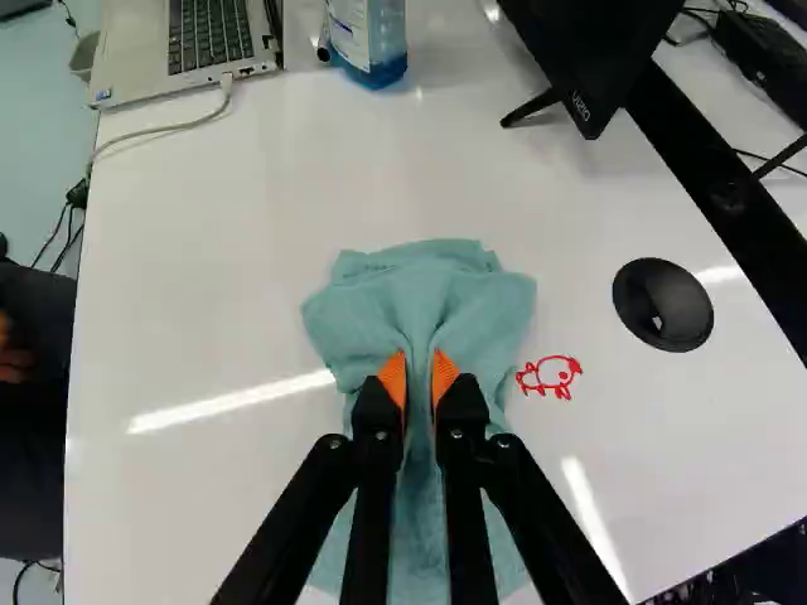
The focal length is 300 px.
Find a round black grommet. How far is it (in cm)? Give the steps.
Location: (662, 306)
Endpoints: (613, 280), (711, 329)
Apparent size = sqrt((711 - 613)^2 + (329 - 280)^2) = 110 px
Real size: about 9.1 cm
Distance from the camera = focal length * real size / apparent size = 300 * 9.1 / 110 = 24.8 cm
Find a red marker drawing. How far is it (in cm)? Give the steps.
Location: (551, 376)
Endpoints: (519, 371), (574, 379)
Apparent size = sqrt((574 - 519)^2 + (379 - 371)^2) = 56 px
Real size: about 4.4 cm
Distance from the camera = focal length * real size / apparent size = 300 * 4.4 / 56 = 23.6 cm
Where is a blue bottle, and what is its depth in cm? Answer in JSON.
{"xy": [368, 38], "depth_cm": 30.2}
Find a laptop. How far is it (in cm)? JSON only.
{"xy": [191, 43], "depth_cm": 36.2}
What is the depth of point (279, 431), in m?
0.222
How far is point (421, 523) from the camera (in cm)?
16.0
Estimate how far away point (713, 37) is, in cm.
39.5
